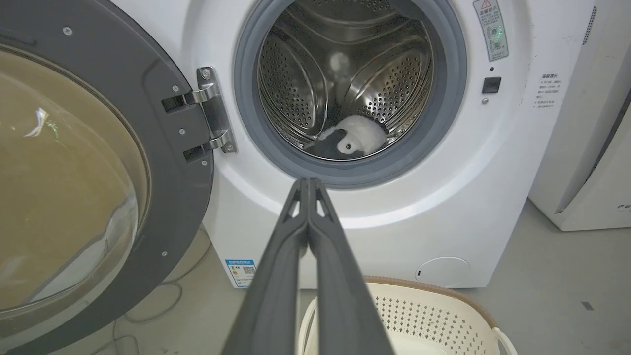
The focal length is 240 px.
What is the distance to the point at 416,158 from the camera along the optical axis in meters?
0.40

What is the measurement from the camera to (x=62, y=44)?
0.749ft

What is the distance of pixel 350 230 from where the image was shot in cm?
47.0

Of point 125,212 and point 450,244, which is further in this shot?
point 450,244

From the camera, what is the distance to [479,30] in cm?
29.9

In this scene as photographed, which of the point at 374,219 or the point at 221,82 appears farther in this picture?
the point at 374,219

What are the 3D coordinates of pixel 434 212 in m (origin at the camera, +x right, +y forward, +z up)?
(0.222, 0.429, -0.072)

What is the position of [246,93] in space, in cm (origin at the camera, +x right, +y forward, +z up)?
(-10.1, 37.2, 12.2)

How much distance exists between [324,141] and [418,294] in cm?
37.0

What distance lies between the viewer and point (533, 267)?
0.58 m

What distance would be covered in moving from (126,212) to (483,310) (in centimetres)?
52.9

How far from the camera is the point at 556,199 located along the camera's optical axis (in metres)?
0.65

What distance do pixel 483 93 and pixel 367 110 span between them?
16.40 inches

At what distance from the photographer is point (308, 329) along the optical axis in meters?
0.38

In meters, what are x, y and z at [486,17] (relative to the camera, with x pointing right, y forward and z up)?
(0.223, 0.290, 0.197)

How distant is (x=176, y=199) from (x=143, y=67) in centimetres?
18.4

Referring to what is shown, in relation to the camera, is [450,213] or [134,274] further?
[450,213]

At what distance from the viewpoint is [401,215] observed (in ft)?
1.47

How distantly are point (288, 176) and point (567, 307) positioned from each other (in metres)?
0.68

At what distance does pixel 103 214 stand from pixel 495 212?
569 mm

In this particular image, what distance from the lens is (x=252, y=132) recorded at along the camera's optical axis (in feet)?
1.33

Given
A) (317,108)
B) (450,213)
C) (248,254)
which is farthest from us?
(317,108)

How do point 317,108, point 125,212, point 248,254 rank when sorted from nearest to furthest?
point 125,212
point 248,254
point 317,108
